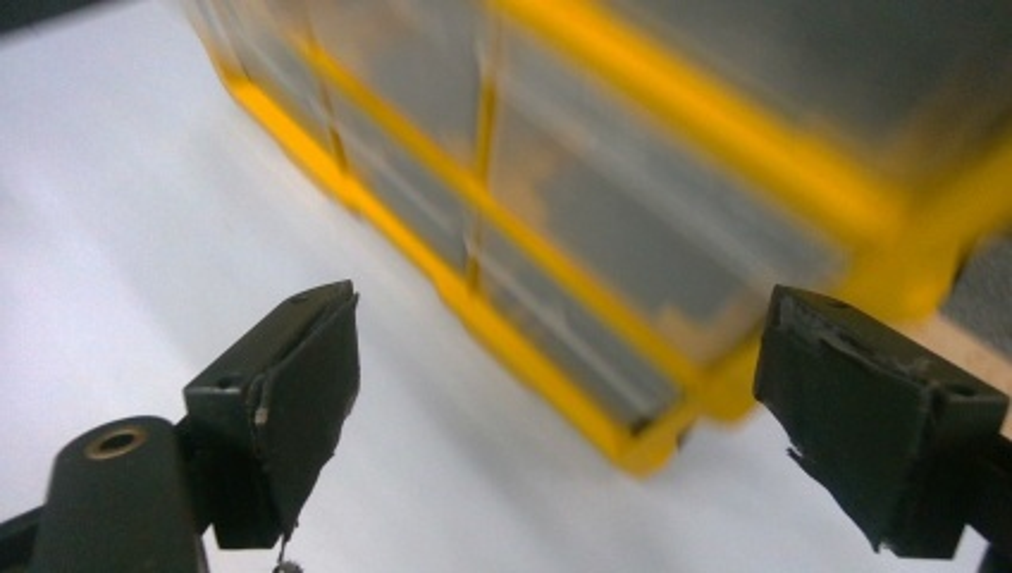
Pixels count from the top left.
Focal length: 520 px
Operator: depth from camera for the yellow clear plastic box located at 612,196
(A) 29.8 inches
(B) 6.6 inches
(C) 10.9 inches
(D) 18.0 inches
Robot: B
